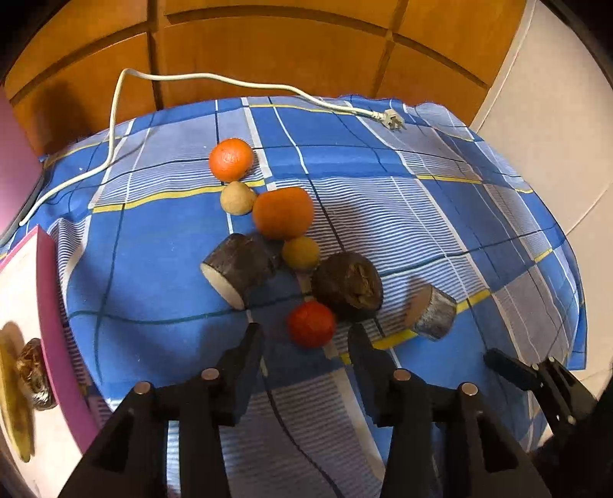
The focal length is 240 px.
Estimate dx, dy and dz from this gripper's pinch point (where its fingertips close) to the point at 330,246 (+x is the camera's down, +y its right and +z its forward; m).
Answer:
(-0.050, 0.019, 0.042)

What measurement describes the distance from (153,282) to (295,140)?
0.651ft

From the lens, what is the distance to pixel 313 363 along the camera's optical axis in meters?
0.126

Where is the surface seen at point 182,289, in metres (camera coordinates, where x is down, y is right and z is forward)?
(0.014, -0.077, 0.134)

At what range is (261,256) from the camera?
12.4cm

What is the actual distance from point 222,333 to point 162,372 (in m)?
0.043

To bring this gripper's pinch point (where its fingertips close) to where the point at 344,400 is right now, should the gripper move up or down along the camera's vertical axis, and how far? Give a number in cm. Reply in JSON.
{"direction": "down", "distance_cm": 4.0}

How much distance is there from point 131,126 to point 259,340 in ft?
1.134

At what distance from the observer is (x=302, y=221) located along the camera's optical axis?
0.148 m

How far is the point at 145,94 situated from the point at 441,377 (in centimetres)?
49.2

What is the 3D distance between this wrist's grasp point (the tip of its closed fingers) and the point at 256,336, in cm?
3.5

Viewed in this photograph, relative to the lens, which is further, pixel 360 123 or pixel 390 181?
pixel 360 123

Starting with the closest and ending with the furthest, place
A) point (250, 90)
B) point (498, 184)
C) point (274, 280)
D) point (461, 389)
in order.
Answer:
point (461, 389) → point (274, 280) → point (250, 90) → point (498, 184)

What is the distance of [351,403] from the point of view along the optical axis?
0.380ft

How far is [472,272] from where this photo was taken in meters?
0.185

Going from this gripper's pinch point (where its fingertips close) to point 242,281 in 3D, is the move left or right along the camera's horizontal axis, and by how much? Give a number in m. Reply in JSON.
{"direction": "left", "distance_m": 0.031}

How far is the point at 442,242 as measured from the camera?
0.196m

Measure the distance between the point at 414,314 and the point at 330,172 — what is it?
0.497 feet

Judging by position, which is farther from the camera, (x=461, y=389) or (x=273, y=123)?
(x=273, y=123)

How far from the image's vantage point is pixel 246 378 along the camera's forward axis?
0.081 metres

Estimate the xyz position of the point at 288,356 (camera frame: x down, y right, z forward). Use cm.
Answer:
(5.1, -0.9, 12.6)

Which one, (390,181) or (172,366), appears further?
(390,181)

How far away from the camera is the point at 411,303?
0.518 feet

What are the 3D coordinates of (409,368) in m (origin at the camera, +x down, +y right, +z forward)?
(0.065, 0.067, 0.131)

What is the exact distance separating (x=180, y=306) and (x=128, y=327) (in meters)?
0.038

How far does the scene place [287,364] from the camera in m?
0.124

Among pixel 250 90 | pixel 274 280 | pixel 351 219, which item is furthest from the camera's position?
pixel 250 90
